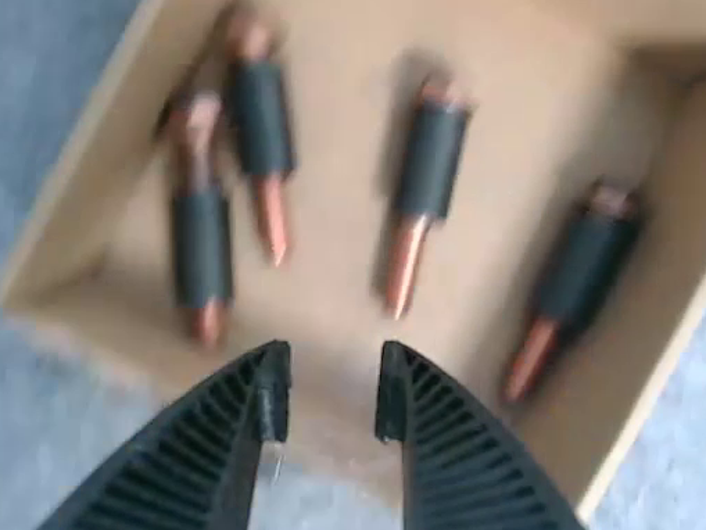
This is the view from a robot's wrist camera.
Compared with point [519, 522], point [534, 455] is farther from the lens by 0.106 m.
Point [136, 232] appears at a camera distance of 0.197 m.
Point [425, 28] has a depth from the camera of 0.199 m.
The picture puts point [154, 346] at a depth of 0.177 m.
